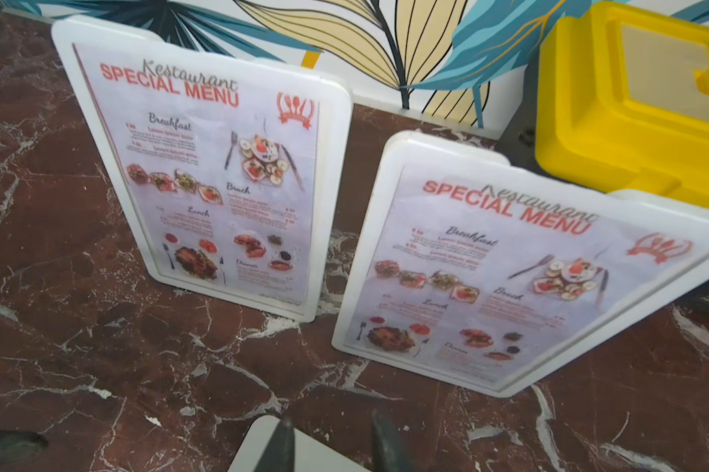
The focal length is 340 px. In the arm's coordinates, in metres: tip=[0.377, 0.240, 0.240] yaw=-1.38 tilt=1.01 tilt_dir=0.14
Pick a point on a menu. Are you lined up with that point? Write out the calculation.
Menu: at (211, 137)
Spot straight below the gripper: (312, 453)
Error right in the picture ≈ -0.074 m
Error up in the picture ≈ 0.154 m
Picture right, in the arm's axes = (cos(yaw), sin(yaw)) = (cos(-1.38), sin(-1.38)) = (0.190, -0.982)
Picture up, in the arm's axes = (-sin(yaw), cos(yaw)) = (0.982, 0.190)
Move = error right * picture right + error up * picture up = -0.074 * (0.190, -0.982) + 0.154 * (0.982, 0.190) = (0.137, 0.102) m
New position = tip + move = (0.377, 0.240) + (0.137, 0.102) = (0.514, 0.342) m
Length of the move = sqrt(0.137^2 + 0.102^2) = 0.171 m
Lined up (within 0.02 m)? 0.171 >= 0.02, so no
